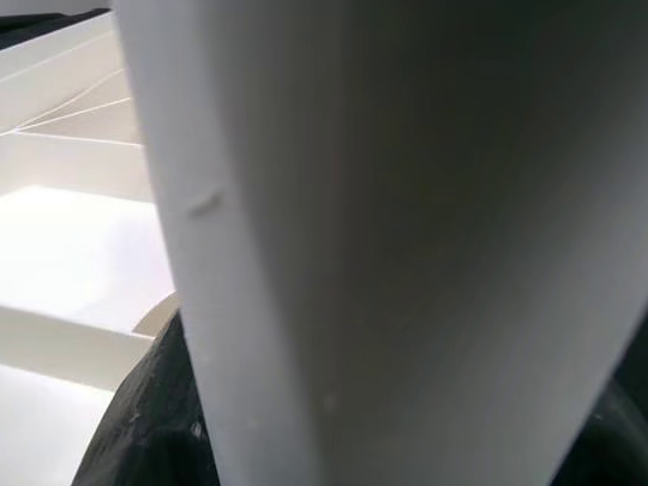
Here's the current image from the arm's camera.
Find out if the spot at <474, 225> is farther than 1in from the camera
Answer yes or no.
yes

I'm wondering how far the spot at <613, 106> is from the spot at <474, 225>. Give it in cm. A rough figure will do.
2cm

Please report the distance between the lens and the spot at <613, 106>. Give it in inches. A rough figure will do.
2in

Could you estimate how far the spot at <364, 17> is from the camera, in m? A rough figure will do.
0.04m

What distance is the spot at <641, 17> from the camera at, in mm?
46mm

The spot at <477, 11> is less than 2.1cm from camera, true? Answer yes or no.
no

